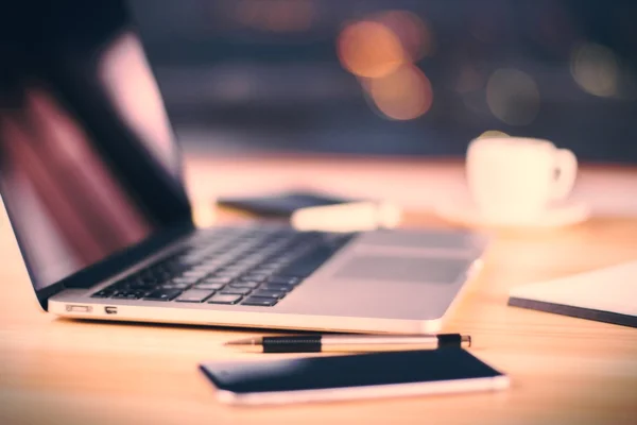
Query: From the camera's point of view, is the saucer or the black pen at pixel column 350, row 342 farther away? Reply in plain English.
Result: That would be the saucer.
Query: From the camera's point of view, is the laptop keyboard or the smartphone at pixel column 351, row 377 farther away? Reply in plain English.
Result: That would be the laptop keyboard.
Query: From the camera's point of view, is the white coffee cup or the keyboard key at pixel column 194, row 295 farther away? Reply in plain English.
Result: That would be the white coffee cup.
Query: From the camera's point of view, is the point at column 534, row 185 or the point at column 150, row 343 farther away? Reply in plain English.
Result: That would be the point at column 534, row 185.
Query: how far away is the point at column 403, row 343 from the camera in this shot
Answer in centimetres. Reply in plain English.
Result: Roughly 70.3 cm from the viewpoint.
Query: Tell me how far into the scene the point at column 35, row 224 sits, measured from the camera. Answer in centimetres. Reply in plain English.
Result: It's 77.6 cm away.
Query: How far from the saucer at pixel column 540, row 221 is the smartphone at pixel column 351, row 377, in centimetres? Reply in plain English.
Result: Straight line: 44.7 cm.
